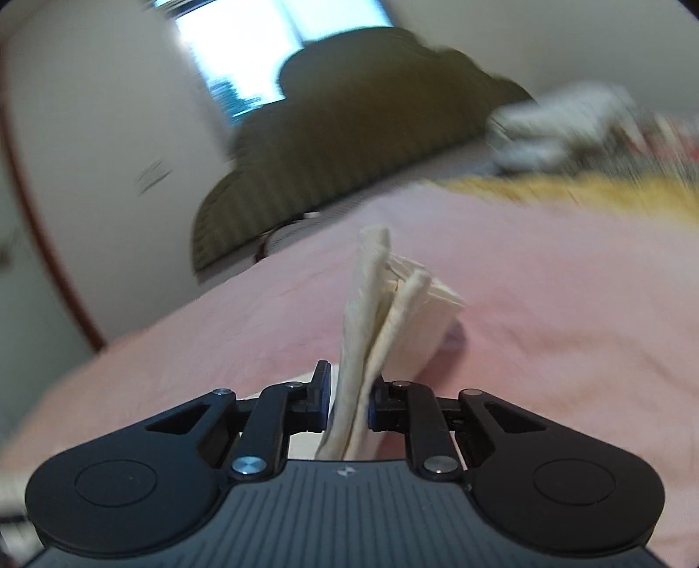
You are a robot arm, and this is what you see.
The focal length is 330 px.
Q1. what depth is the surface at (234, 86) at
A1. It's about 129.3 cm away.

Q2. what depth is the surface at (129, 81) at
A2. It's about 110.3 cm away.

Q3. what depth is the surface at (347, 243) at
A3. It's about 54.5 cm away.

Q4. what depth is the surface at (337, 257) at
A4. It's about 50.9 cm away.

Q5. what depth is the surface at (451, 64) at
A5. It's about 141.3 cm away.

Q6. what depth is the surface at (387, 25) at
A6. It's about 133.5 cm away.

